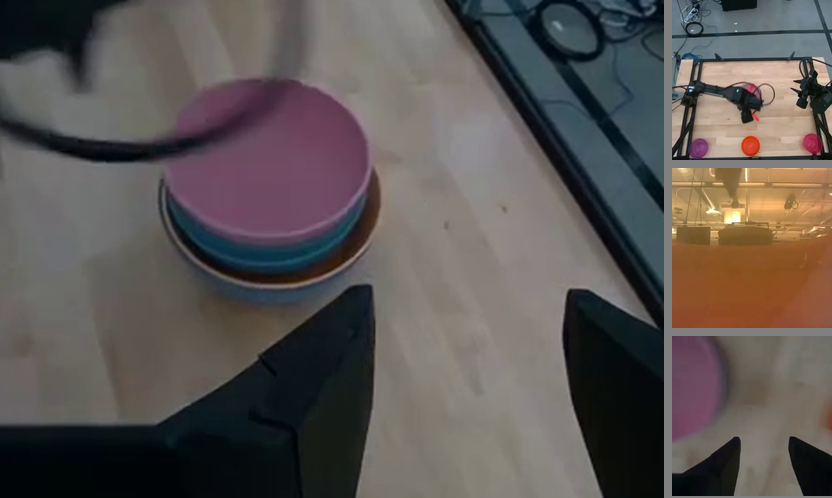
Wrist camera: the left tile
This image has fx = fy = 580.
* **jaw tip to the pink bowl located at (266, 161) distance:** 37.0 cm.
